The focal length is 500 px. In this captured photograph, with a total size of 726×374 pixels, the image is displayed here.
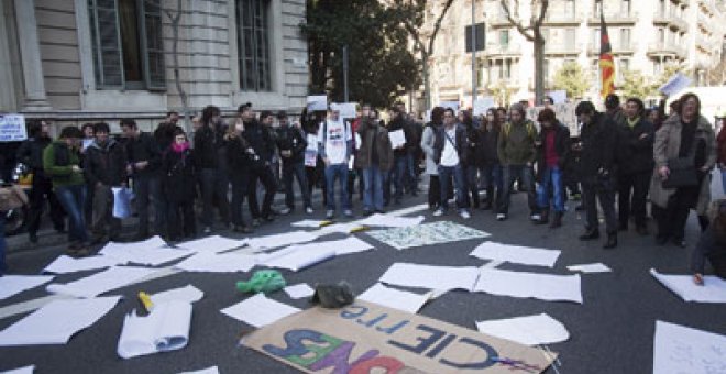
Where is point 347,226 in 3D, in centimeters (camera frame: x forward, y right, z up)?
(817, -26, -63)

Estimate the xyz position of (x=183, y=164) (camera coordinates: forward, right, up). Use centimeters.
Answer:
(764, -273, 34)

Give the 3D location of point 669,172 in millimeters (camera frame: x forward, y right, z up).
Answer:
(6184, 3762, 182)

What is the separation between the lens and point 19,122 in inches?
382

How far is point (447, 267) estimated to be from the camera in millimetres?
5625

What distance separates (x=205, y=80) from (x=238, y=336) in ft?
41.3

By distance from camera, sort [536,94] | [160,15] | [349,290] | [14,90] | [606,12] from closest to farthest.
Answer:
[349,290] → [14,90] → [160,15] → [536,94] → [606,12]

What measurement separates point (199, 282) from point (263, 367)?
228cm

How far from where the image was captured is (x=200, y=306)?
4715 millimetres

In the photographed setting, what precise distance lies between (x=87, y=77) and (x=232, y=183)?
7.28 metres

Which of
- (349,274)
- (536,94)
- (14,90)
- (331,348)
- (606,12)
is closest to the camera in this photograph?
(331,348)

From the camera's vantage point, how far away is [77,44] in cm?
1264

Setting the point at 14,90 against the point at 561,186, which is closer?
the point at 561,186

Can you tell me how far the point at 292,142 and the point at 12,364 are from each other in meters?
6.45

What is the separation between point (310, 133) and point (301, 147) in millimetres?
514

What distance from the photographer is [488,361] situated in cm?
337

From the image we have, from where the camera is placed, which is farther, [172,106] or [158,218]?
[172,106]

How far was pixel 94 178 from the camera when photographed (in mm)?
7465

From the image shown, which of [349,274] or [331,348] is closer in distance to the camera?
[331,348]

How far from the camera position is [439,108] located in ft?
30.9

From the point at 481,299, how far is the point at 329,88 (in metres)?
19.1

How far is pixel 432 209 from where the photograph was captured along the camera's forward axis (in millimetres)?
9516

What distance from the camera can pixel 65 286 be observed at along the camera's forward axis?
535 cm
